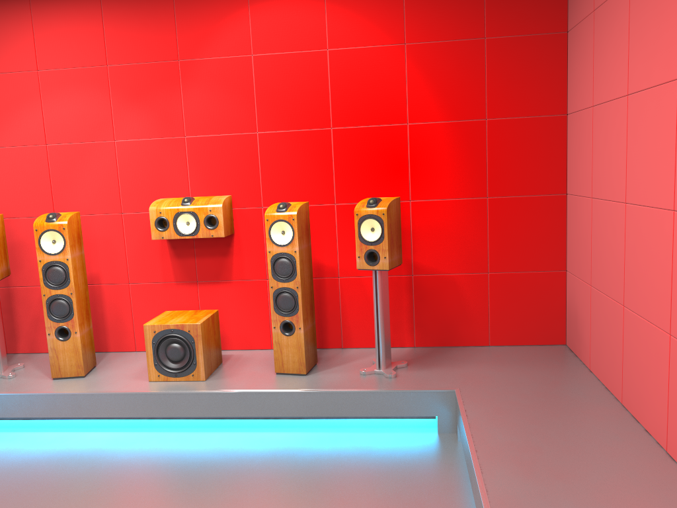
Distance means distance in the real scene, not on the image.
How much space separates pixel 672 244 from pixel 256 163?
2.55m

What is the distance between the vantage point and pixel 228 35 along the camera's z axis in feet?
12.6

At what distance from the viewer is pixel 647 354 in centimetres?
259

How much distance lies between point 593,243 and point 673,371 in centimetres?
108

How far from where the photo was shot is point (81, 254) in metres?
3.79

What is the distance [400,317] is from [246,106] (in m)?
1.75

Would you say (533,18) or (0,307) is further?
(0,307)

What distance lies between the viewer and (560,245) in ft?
12.5

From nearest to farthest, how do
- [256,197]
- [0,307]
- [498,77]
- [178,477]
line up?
[178,477] → [498,77] → [256,197] → [0,307]

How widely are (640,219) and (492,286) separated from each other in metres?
1.37

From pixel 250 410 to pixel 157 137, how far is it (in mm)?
1943

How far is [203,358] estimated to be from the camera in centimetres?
354

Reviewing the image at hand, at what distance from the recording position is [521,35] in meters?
3.66

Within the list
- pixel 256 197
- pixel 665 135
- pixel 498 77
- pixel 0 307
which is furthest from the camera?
pixel 0 307

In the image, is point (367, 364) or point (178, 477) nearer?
point (178, 477)

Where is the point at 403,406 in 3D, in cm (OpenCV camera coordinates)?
(36, 85, 326)

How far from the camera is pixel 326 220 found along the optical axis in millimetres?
3952

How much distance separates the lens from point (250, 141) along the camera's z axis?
393cm

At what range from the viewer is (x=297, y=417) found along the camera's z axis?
355 centimetres

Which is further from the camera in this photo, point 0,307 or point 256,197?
point 0,307

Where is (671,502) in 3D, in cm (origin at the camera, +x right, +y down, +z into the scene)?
(118, 88, 208)

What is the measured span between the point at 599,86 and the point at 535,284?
1.33 meters

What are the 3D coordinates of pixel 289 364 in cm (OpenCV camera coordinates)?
(-30, 67, 357)
